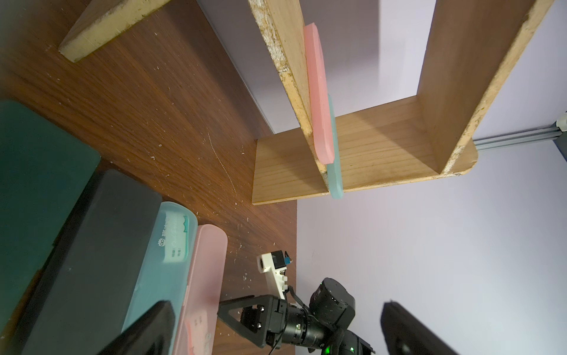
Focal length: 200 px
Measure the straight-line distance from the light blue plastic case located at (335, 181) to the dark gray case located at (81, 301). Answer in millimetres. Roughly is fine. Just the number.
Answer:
356
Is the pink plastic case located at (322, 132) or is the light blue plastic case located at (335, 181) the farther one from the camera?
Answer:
light blue plastic case
